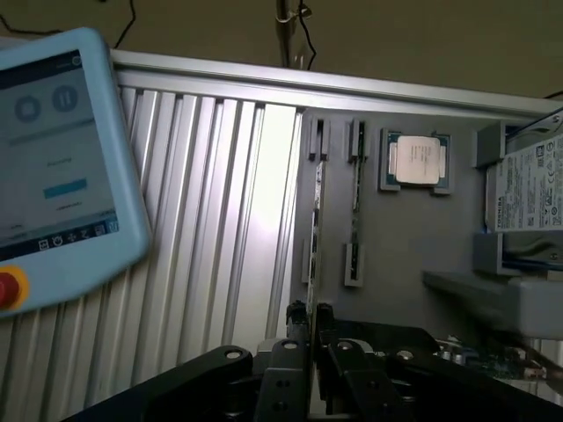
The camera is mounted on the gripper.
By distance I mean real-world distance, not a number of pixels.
The straight-line distance between point (501, 76) and point (180, 78) is 128.8 centimeters.
A string stretched from point (81, 350) to point (260, 248) would measure 19.2 centimeters.
The camera depth at point (408, 65) is 122.1 centimeters.
Out of point (355, 38) and point (307, 127), closest to the camera is point (307, 127).
